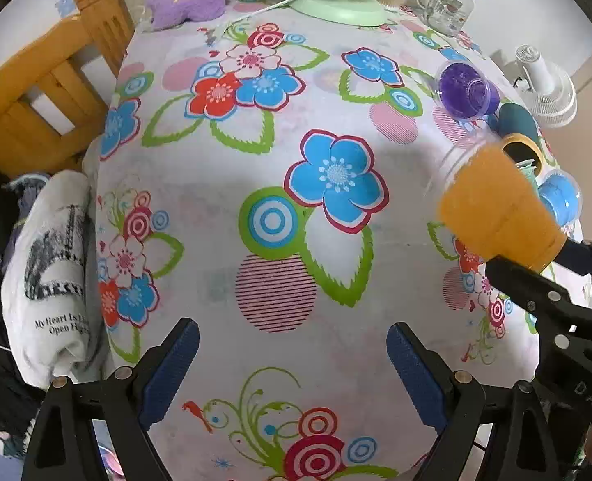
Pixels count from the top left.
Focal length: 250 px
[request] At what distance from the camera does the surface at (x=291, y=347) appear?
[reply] 16.9 centimeters.
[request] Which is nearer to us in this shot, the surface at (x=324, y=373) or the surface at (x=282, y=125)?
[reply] The surface at (x=324, y=373).
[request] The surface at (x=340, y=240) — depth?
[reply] 19.1 centimeters.
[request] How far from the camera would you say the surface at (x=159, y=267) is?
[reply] 17.4 centimeters.
